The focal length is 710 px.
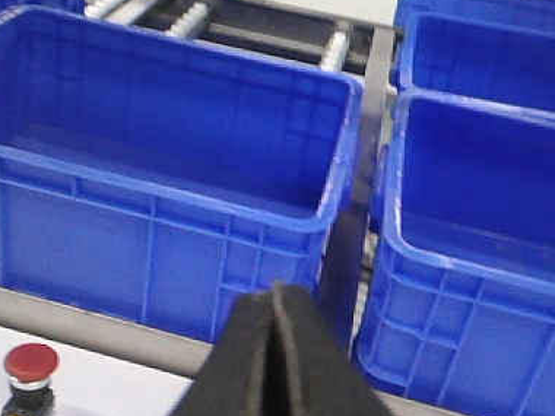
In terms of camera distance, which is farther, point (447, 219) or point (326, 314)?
point (447, 219)

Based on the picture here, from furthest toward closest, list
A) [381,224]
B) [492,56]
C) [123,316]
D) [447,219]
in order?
[492,56] → [447,219] → [123,316] → [381,224]

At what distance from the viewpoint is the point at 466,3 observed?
1611 mm

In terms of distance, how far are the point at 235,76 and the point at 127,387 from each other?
1.162 ft

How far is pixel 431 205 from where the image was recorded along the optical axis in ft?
2.699

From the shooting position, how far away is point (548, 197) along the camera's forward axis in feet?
2.585

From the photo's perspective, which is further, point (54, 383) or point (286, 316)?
point (54, 383)

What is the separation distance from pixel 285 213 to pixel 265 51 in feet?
2.012

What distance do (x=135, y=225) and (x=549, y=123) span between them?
44.3cm

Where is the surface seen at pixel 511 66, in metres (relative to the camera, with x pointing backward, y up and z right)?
(-1.012, 0.202, 0.333)

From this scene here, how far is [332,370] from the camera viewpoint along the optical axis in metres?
0.090

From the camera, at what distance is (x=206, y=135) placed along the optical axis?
836 mm

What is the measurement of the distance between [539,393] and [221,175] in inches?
16.72

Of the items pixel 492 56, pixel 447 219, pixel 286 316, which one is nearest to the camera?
pixel 286 316

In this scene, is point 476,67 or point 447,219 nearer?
point 447,219

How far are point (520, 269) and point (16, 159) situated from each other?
51.9 centimetres

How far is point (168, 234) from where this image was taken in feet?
1.908

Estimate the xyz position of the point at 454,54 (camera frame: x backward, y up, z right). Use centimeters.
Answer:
(-102.7, 22.2, 25.7)

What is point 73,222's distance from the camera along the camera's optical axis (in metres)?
0.598

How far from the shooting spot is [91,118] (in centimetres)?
85.7

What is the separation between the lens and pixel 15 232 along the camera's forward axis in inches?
24.44

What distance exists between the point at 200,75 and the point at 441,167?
289 mm

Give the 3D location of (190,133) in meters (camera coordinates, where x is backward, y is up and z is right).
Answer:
(-0.840, 0.088, -0.103)
